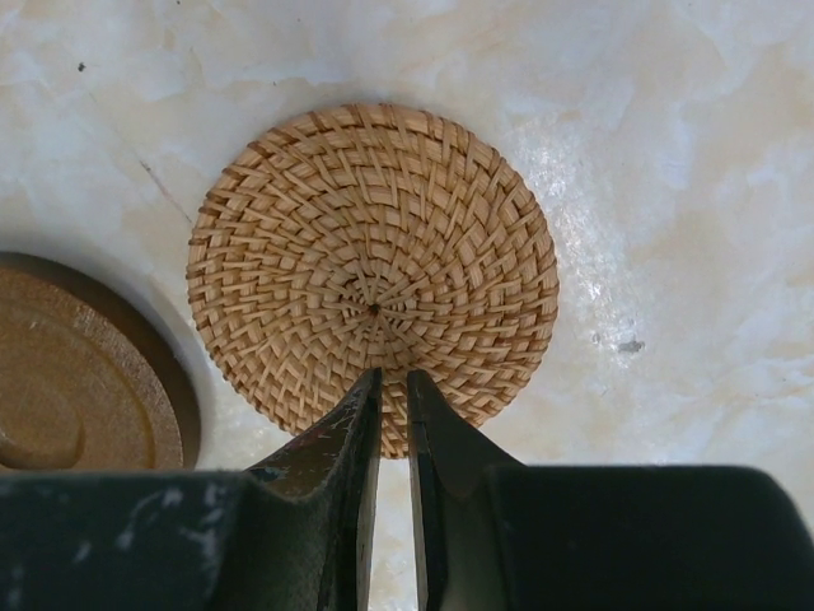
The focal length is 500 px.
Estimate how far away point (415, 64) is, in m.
0.128
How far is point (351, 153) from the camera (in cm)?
13.2
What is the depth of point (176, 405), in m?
0.153
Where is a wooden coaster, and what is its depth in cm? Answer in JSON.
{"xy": [97, 395], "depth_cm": 15.3}
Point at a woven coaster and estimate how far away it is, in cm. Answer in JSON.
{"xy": [369, 236], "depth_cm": 13.8}
